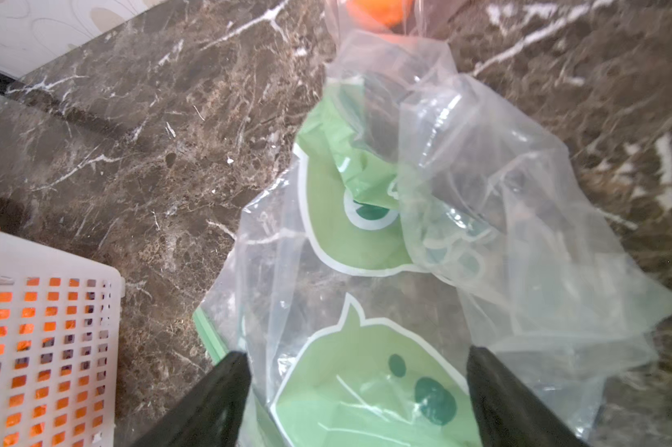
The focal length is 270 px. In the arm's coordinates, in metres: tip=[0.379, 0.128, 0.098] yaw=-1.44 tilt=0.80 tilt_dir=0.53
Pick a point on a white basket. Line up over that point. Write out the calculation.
White basket: at (42, 295)
Where the gripper would land: (406, 331)
Error right in the image ≈ -0.263 m
Error up in the image ≈ 0.015 m
Image right, in the arm's axes = (cos(yaw), sin(yaw)) = (cos(-1.44), sin(-1.44)) = (0.130, -0.991)
Image up, in the arm's axes = (-sin(yaw), cos(yaw)) = (0.991, 0.130)
Move = error right × image right + error up × image up = -0.263 × (0.130, -0.991) + 0.015 × (0.991, 0.130) = (-0.019, 0.263) m
Goal = tip + move = (0.379, 0.128) + (-0.019, 0.263) = (0.360, 0.391) m
Distance to move = √((-0.019)² + 0.263²) = 0.264 m
Lined up before moving (within 0.02 m)? 0.264 ≥ 0.02, so no
